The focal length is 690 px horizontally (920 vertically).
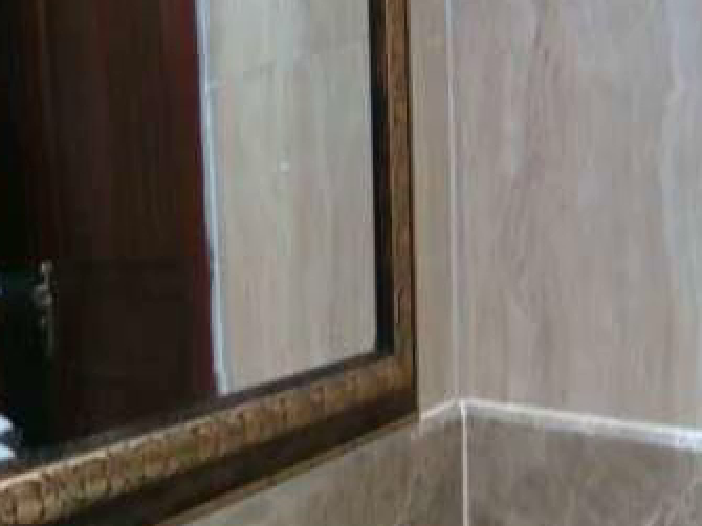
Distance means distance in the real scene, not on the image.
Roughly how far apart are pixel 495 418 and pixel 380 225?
189 mm

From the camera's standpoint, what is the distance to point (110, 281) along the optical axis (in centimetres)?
115.9

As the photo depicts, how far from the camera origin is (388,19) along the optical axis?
1.858ft

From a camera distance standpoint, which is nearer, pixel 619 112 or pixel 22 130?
pixel 619 112

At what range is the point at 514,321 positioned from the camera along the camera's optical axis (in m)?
0.65

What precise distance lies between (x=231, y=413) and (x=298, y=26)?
1.517 ft

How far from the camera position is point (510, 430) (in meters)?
0.64

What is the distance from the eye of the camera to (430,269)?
657 millimetres

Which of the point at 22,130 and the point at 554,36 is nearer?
the point at 554,36

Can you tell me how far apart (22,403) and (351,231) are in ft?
2.85

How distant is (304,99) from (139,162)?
398 mm

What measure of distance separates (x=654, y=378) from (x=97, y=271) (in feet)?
3.04

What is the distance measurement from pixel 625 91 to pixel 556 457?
23.5 centimetres

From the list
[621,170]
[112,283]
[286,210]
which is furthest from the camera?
[112,283]

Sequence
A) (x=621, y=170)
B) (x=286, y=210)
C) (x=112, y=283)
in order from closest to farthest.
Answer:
(x=621, y=170) → (x=286, y=210) → (x=112, y=283)

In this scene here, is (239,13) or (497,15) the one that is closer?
(497,15)

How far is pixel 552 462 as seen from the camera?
61.4cm

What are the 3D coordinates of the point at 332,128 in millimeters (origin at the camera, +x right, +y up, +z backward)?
(-24, 109, -775)

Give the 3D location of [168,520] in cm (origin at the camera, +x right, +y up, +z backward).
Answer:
(-11.2, -11.9, -40.3)

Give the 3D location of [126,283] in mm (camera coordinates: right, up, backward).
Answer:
(-374, -26, -1113)

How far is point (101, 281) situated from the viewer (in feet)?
3.84

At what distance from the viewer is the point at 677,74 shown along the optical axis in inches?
22.15

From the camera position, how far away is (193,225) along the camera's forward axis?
0.91 m
